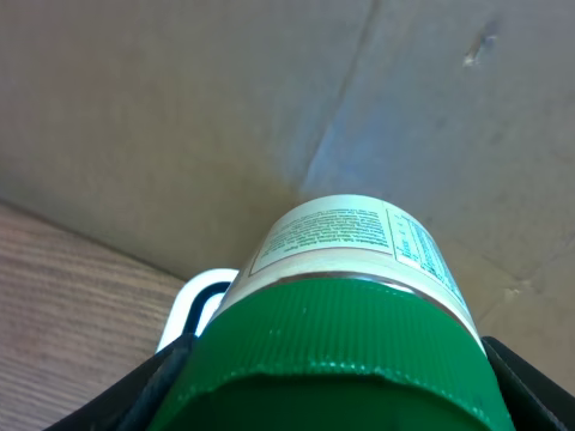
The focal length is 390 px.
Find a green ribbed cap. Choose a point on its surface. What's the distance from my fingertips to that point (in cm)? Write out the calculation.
Where the fingertips would meet: pixel (342, 356), depth ≈ 9.5 cm
Green ribbed cap: pixel (331, 353), depth ≈ 6.0 cm
Ahead = object depth - fingertip depth = 6.0 - 9.5 = -3.5 cm
Right of the fingertips ≈ -0.2 cm
Down from the fingertips ≈ -1.3 cm
Straight-line distance = √(ahead² + right² + down²) = √((-3.5)² + (-0.2)² + (-1.3)²) = 3.7 cm
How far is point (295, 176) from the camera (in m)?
0.220
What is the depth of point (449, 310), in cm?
8.1
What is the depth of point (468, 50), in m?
0.164
